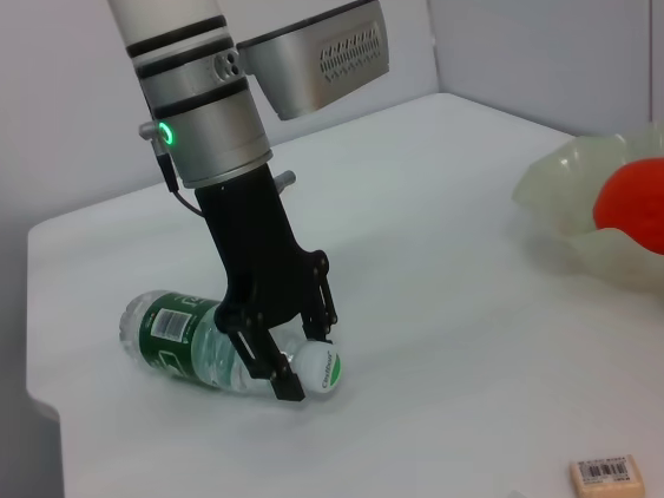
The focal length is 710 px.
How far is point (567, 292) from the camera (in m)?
0.533
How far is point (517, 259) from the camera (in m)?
0.591
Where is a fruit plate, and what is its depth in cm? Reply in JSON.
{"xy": [553, 189], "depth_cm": 61.1}
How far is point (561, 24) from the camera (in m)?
0.747
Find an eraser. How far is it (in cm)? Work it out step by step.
Position in the image: (607, 478)
Edge pixels: (573, 485), (642, 476)
Size in the image = √((642 - 573)² + (485 - 476)²) = 70 px
True size ≈ 3.4 cm
Distance from the camera = focal length × true size / size in the image = 710 × 3.4 / 70 = 34.5 cm
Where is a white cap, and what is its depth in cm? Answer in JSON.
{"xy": [320, 371], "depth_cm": 45.2}
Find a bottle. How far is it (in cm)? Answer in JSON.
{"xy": [185, 336], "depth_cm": 49.6}
